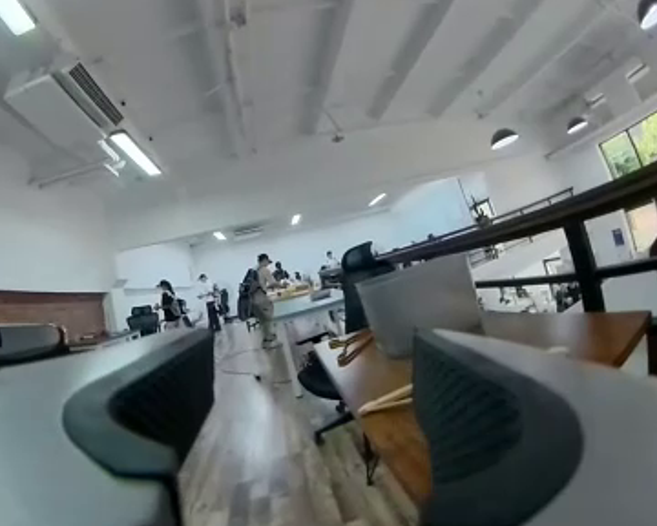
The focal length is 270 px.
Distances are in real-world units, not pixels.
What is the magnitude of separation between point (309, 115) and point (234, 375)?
4107 mm

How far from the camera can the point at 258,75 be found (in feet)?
9.34

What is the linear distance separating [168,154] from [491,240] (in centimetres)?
458.6

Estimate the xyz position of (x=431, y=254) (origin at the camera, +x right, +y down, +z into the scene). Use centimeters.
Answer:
(56.7, -3.2, 148.7)

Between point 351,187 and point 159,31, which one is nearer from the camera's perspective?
point 159,31

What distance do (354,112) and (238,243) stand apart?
3.52 metres

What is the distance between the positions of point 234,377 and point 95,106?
3.27 meters

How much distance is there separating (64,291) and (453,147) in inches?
289.15

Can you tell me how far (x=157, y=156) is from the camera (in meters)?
3.64

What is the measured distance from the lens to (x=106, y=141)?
2152mm

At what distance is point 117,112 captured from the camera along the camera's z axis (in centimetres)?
183.6

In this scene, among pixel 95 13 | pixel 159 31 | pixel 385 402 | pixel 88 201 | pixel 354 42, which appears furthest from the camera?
pixel 88 201

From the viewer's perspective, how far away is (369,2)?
218.1 cm

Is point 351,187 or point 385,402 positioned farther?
point 351,187

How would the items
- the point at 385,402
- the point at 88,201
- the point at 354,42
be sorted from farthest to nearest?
1. the point at 88,201
2. the point at 354,42
3. the point at 385,402

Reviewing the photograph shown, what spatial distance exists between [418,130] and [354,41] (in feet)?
9.18

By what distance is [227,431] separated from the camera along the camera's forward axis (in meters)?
1.95

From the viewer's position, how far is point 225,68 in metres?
2.37

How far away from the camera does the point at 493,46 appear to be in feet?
10.37

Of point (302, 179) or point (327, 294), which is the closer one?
point (327, 294)

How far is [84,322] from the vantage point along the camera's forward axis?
3324mm

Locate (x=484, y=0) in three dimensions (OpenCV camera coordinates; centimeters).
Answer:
(221.3, -328.0, 230.6)

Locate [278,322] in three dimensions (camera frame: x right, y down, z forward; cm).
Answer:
(-43.3, 52.9, 243.0)
